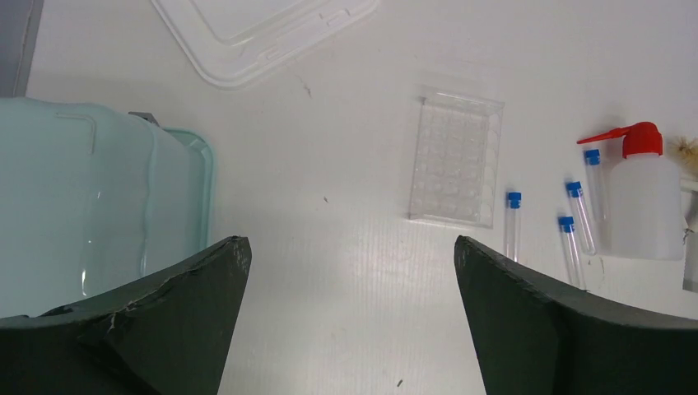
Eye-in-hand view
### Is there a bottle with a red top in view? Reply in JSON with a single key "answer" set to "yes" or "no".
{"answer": "yes"}

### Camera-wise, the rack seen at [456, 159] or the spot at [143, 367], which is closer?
the spot at [143, 367]

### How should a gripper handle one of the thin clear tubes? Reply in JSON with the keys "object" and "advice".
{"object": "thin clear tube", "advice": "Grip it gently around the body and keep it steady so it does not crack, slip or roll away."}

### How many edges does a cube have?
12 edges

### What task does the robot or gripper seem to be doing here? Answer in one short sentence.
It seems to be getting ready to place capped tubes into a clear rack.

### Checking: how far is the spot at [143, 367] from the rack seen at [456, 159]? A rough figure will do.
36cm

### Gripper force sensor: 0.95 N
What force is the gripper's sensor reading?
0.95 N

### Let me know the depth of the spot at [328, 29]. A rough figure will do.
37cm

